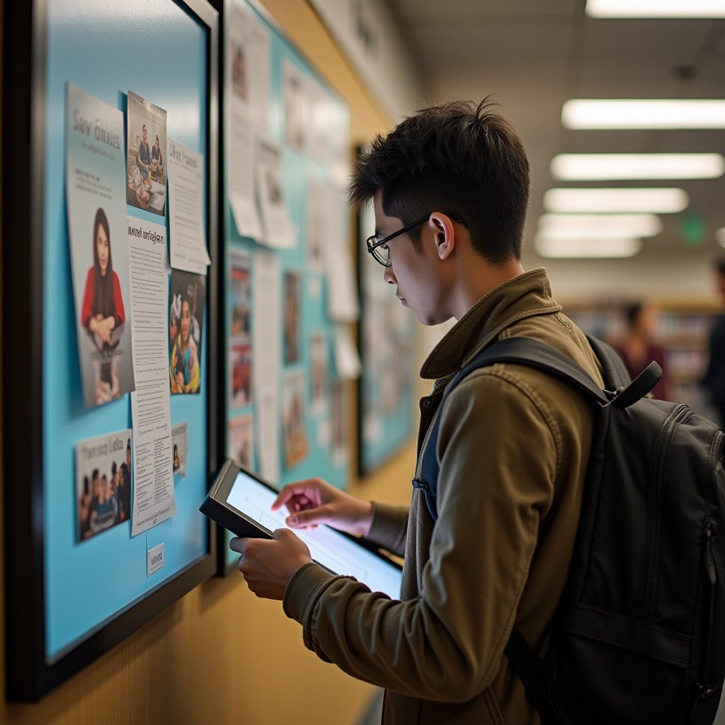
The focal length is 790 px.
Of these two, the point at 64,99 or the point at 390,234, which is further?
the point at 390,234

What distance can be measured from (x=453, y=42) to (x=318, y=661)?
8.97 ft

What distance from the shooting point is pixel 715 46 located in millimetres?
3473

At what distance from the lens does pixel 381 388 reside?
3244 millimetres

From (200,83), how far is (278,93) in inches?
20.2

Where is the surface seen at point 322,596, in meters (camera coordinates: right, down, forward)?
(-0.05, 0.30, 1.01)

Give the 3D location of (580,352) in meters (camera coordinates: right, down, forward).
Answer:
(0.31, -0.01, 1.13)

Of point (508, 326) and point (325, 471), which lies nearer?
point (508, 326)

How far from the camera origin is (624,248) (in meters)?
10.3

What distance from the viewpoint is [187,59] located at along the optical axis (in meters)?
1.31

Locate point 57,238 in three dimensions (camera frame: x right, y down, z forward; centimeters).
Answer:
(-35, -14, 92)

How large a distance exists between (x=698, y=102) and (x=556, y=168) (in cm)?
174

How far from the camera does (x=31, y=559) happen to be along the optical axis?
0.87 meters

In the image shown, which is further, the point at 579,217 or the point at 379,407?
the point at 579,217

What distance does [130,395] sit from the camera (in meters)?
1.11

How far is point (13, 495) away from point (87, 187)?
0.38 metres

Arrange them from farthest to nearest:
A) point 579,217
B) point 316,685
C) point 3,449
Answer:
point 579,217 → point 316,685 → point 3,449

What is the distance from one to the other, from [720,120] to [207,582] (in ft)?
14.2

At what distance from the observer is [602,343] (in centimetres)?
142

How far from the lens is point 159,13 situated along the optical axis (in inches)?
46.9

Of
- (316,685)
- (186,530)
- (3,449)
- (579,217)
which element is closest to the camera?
(3,449)

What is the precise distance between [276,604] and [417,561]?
0.95m

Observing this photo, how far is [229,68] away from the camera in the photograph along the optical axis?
1536mm
